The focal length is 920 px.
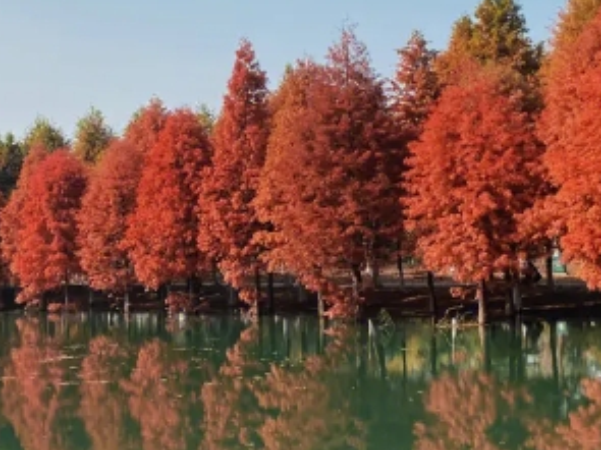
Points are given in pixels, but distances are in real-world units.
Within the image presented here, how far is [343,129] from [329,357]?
554 inches

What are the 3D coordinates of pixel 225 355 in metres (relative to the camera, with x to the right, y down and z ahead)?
(-2.75, 4.74, 33.40)

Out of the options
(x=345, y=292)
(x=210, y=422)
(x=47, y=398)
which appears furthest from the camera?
(x=345, y=292)

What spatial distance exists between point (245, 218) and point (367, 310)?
8.00 m

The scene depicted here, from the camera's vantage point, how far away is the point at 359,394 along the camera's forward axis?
2389 cm

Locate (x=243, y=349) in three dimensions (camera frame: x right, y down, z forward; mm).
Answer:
(-2203, 4767, 35271)

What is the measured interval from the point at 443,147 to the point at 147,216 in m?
19.4

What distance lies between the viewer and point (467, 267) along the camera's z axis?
3754cm

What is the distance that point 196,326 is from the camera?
47.3m

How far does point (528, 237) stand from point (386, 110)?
38.0ft

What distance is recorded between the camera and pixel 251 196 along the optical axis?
157ft

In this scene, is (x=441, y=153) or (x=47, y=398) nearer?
(x=47, y=398)

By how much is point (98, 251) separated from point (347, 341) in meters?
23.8

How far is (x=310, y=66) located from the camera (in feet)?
152

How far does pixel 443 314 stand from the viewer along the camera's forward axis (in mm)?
45194

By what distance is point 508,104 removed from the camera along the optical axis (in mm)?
38433

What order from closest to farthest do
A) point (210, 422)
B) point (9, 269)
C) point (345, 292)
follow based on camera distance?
1. point (210, 422)
2. point (345, 292)
3. point (9, 269)

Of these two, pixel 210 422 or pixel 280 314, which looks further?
pixel 280 314

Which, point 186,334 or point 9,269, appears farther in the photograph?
point 9,269

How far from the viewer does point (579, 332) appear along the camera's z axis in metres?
37.7

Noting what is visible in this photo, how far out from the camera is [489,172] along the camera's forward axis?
3697 cm

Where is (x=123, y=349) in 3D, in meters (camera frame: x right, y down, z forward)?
(-7.28, 5.11, 37.34)

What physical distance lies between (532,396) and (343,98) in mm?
23265
